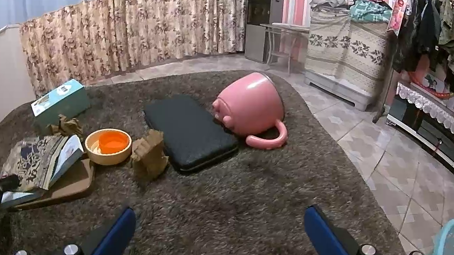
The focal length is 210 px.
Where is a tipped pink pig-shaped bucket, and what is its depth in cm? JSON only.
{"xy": [252, 109], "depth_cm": 24.1}
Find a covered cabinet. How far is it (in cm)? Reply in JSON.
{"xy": [346, 50], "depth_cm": 142.5}
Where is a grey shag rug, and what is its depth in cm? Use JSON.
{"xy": [218, 194], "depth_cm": 19.7}
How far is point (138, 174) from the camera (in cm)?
20.2
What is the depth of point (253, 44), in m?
2.52
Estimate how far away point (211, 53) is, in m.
2.64
